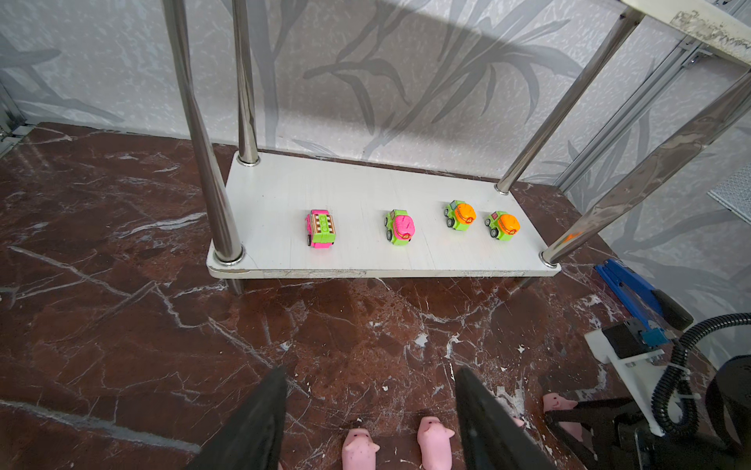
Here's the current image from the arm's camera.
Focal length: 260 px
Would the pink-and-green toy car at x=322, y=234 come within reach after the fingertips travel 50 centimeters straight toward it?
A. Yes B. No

A

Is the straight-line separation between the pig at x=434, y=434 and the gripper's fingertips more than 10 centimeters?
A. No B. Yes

B

